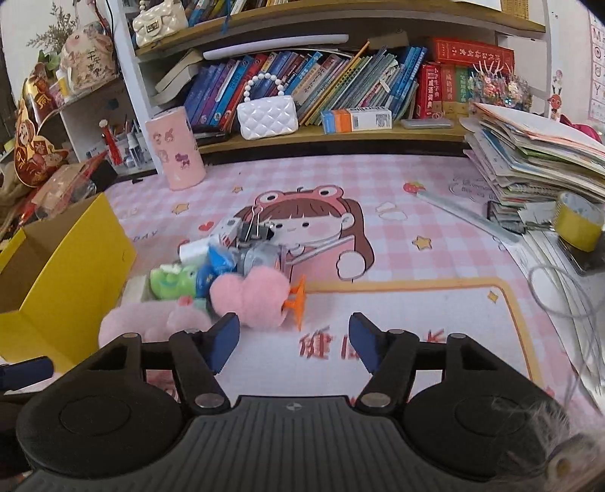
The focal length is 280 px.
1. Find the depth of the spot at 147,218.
Roughly 0.490 m.
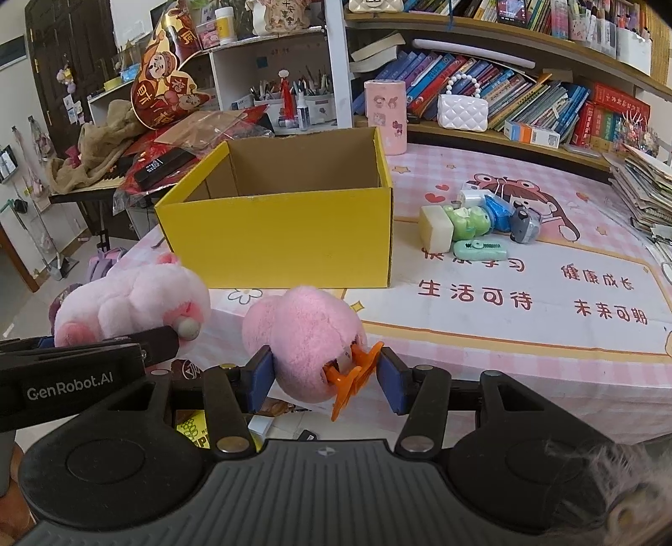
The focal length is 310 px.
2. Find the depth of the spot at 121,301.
Roughly 0.145 m.
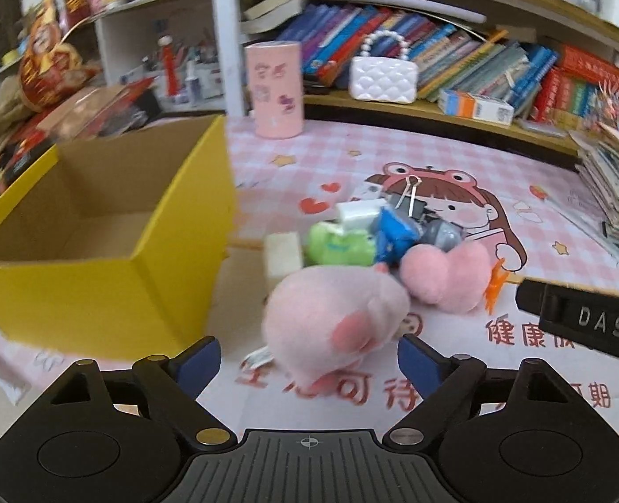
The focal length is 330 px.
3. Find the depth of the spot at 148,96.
Roughly 0.660 m.
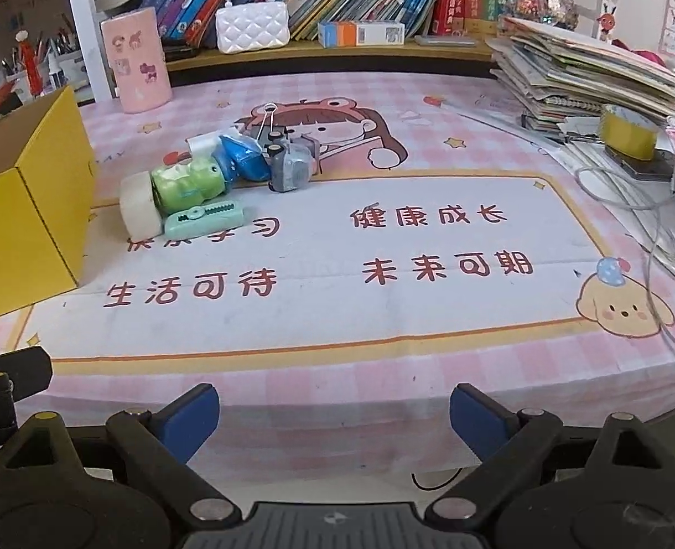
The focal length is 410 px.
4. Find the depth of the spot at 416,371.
Roughly 0.244 m.
